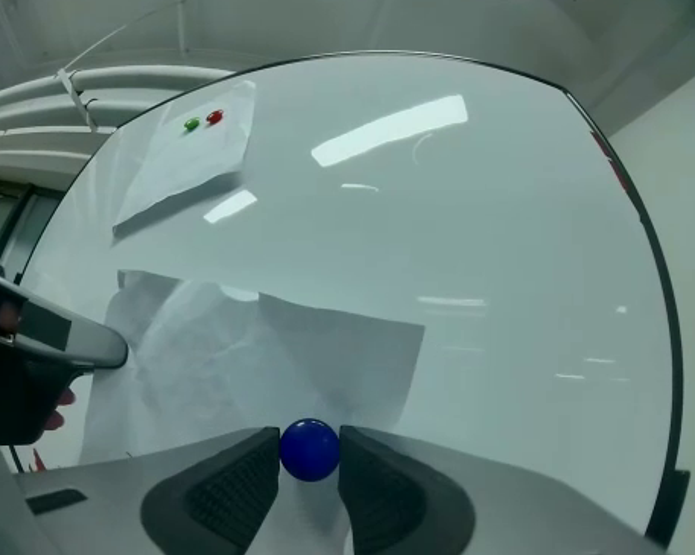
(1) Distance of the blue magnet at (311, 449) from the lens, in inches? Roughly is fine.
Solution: 3
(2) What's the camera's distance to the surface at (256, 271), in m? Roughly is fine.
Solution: 0.16
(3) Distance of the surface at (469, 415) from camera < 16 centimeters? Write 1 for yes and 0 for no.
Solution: 1
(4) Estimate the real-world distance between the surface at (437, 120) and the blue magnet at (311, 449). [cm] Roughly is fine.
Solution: 31
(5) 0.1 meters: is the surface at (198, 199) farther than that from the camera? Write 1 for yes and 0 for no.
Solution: 1
